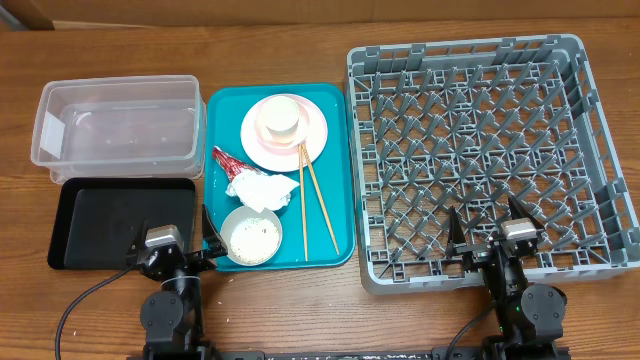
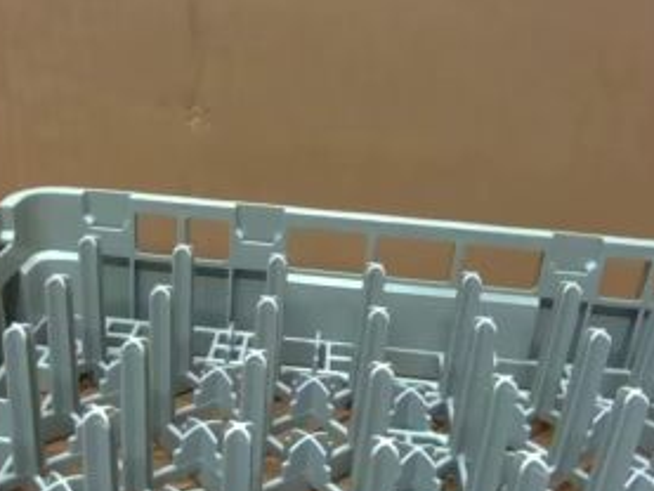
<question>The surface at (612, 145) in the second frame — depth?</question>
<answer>574mm</answer>
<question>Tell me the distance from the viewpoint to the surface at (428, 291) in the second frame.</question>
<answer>477mm</answer>
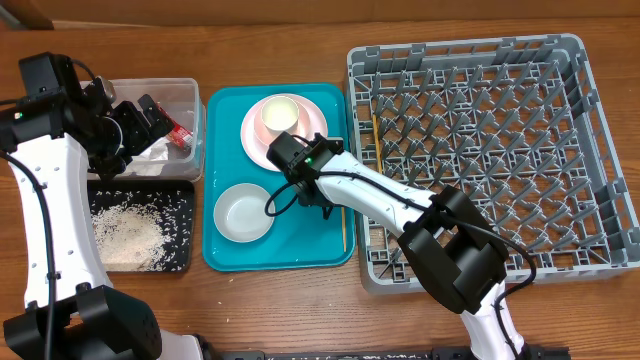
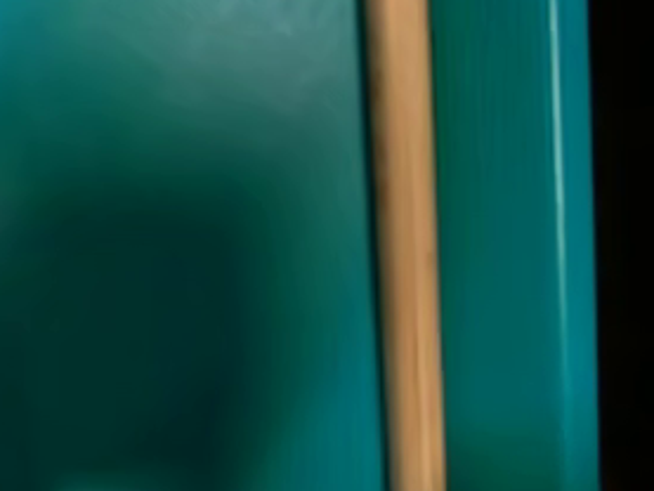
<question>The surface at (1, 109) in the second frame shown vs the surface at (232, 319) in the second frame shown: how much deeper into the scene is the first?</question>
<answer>112mm</answer>
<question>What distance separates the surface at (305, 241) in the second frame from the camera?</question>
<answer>556mm</answer>
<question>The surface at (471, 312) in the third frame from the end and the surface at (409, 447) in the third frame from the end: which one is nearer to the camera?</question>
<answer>The surface at (409, 447) in the third frame from the end</answer>
